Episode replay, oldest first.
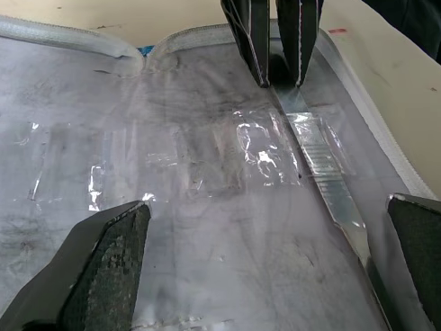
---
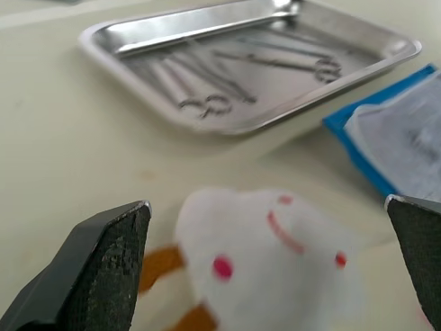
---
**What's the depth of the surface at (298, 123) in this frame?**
About 26.7 cm

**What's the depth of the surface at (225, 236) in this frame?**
About 13.8 cm

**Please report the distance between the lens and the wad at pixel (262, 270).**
About 12.7 cm

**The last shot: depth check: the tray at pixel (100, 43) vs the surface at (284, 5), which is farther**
The surface at (284, 5)

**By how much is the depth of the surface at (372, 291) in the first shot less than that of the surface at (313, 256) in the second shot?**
5.0 cm

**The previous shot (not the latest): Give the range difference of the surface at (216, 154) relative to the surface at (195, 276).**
About 2.8 cm

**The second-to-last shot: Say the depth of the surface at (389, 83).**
About 15.0 cm

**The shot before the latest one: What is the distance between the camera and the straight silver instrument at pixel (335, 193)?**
About 10.6 cm

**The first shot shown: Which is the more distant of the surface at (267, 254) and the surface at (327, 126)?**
The surface at (327, 126)

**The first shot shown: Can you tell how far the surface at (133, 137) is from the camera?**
About 12.2 cm

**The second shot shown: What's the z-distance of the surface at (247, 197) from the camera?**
About 15.4 cm

